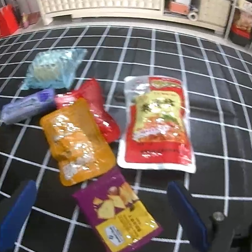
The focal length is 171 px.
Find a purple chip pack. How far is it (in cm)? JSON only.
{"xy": [117, 214], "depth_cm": 13.8}
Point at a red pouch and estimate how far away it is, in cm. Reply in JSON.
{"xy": [98, 108], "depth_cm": 19.4}
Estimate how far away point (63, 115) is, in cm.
19.5
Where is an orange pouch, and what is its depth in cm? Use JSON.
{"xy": [78, 144], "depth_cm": 17.9}
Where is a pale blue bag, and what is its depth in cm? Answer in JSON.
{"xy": [53, 69], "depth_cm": 22.6}
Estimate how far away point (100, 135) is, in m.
0.18
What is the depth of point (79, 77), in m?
0.25
